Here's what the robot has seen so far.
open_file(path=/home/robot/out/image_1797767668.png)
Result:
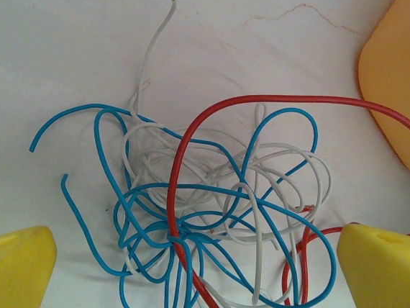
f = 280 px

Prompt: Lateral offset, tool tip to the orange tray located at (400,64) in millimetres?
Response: Right by 143 millimeters.

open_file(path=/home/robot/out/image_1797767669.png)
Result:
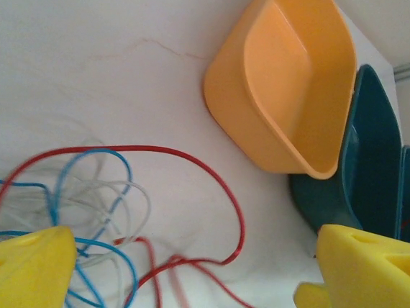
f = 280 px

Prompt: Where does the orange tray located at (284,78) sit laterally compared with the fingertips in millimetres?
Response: Right by 117 millimeters.

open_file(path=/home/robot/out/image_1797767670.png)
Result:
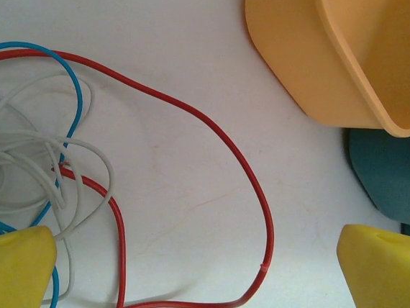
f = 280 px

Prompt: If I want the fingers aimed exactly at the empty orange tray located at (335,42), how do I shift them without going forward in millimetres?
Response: Right by 72 millimeters; up by 52 millimeters.

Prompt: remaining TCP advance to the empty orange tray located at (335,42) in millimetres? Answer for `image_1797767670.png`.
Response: 83 millimeters.

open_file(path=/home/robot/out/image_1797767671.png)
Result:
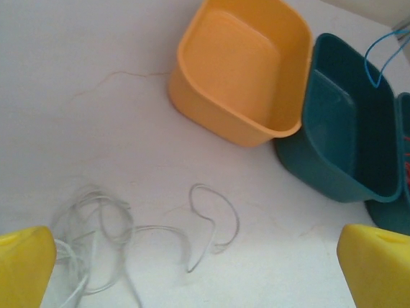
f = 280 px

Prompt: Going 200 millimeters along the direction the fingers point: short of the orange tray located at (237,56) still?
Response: Yes.

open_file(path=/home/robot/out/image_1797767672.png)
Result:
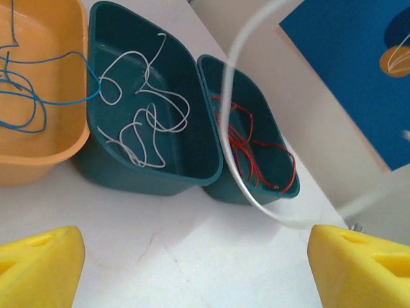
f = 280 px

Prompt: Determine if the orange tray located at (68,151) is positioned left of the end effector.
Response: Yes.

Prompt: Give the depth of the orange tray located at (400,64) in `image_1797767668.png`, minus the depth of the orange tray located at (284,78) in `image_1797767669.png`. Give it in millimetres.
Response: -170 millimeters.

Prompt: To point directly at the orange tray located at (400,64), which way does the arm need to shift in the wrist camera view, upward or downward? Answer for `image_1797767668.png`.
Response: Up.

